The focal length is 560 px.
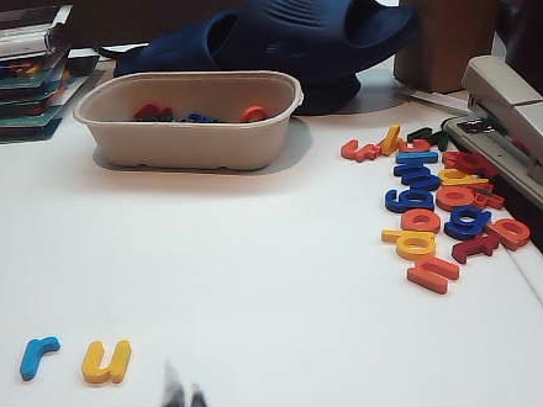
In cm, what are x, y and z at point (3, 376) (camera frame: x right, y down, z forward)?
(-14.1, 9.1, 29.1)

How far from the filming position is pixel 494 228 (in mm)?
365

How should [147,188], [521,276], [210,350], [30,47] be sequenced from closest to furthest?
1. [210,350]
2. [521,276]
3. [147,188]
4. [30,47]

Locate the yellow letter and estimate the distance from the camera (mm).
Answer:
(107, 360), 297 mm

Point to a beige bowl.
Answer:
(186,119)

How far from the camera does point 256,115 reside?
1.642ft

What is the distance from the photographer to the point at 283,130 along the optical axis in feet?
1.432

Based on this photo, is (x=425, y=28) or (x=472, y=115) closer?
(x=472, y=115)

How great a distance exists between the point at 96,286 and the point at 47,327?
0.127 ft

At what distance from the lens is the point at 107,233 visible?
393 mm

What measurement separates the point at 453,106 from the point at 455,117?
0.029 m

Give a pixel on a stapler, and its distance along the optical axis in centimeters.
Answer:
(539, 144), 38.2 centimeters

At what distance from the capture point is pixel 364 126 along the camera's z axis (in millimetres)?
509

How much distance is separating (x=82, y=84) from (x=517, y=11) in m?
0.458

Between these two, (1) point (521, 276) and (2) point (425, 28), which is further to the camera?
(2) point (425, 28)

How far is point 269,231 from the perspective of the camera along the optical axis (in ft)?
1.265

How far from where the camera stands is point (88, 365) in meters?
0.287

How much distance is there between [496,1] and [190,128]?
0.317m

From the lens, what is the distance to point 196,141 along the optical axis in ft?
1.418

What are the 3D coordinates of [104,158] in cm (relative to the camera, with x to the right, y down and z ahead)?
(-14.9, -4.0, 49.1)
